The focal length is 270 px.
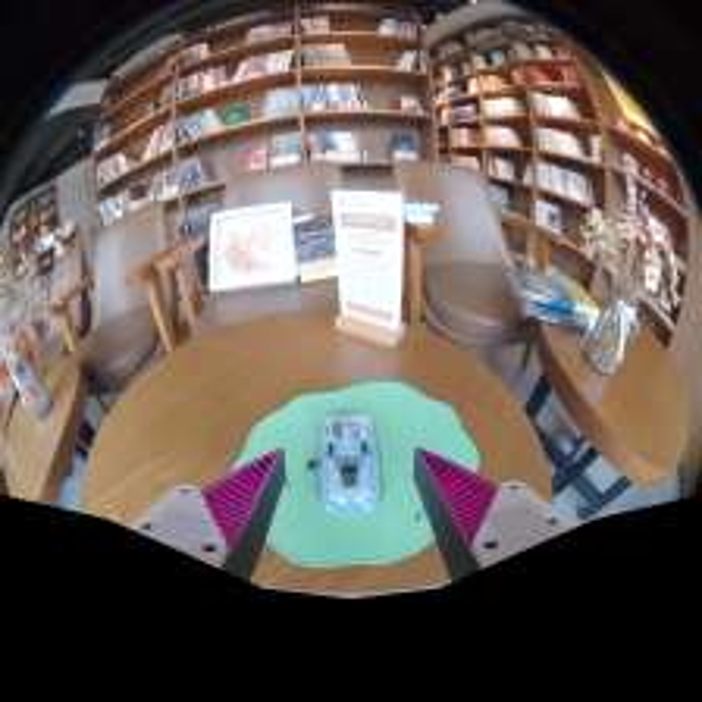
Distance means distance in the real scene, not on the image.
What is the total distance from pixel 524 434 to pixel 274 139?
191.5cm

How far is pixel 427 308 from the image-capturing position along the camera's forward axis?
79.8cm

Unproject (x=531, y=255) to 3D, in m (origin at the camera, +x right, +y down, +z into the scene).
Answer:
(1.680, -0.883, 2.041)

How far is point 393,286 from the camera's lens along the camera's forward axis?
1.209 ft

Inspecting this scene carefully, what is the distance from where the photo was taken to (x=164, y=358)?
406mm

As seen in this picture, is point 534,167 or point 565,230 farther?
point 565,230

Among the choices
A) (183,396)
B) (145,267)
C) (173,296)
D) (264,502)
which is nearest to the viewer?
(264,502)

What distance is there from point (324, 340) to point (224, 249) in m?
0.640

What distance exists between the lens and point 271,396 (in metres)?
0.336

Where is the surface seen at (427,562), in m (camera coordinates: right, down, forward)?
(0.065, 0.179, 0.171)

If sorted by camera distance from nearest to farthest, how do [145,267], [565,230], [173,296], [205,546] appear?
1. [205,546]
2. [145,267]
3. [173,296]
4. [565,230]

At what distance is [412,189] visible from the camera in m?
0.870

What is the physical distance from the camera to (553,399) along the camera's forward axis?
0.928 metres

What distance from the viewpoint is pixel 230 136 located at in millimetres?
1331

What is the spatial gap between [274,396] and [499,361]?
1.200 metres

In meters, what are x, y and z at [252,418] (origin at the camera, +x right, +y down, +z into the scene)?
(-0.119, 0.082, 0.308)

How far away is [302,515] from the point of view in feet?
0.701

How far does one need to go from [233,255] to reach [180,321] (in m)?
0.364

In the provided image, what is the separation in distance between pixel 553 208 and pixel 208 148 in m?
2.790

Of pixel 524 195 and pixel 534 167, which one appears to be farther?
pixel 524 195

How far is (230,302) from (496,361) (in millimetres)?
1181

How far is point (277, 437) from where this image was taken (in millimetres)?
285

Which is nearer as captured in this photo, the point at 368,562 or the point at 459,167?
the point at 368,562
